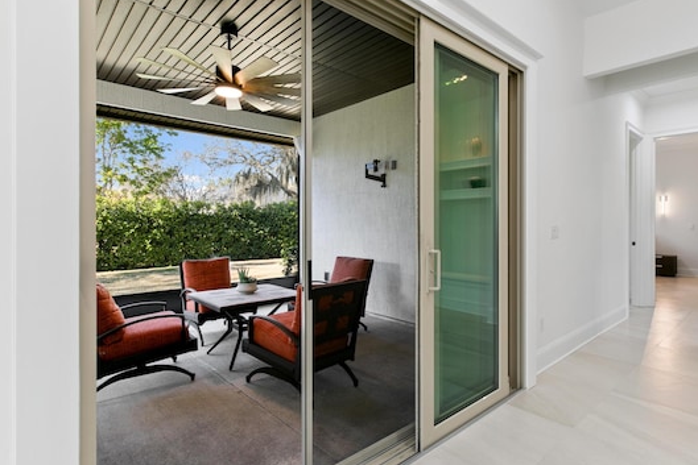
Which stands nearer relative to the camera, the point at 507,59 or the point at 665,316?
the point at 507,59

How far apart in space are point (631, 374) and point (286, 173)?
16.6 ft

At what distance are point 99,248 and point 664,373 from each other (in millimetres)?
6009

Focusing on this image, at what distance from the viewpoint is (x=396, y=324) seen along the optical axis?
485cm

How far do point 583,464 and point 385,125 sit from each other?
14.0 feet

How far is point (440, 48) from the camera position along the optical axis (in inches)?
86.3

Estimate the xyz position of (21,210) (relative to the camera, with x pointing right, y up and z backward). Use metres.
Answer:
(-0.81, 0.06, -0.99)

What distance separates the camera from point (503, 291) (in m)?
2.67

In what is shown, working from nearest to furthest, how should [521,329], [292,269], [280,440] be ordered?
1. [280,440]
2. [521,329]
3. [292,269]

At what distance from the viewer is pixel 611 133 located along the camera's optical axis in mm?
4138

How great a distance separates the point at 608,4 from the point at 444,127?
2556 mm

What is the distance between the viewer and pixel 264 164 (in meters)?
6.03

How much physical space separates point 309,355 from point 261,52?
129 inches

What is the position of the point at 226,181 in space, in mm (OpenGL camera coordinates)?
(-1782, 759, -5668)

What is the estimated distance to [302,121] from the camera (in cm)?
178

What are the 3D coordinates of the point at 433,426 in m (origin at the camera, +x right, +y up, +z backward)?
(0.48, -1.09, -2.15)

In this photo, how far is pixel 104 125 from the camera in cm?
487

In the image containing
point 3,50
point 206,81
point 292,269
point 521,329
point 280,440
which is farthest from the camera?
point 292,269

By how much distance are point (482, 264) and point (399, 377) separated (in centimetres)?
127

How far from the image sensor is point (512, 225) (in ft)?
9.15

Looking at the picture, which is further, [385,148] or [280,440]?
[385,148]

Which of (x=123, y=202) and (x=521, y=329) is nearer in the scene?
(x=521, y=329)

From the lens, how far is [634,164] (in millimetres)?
5214
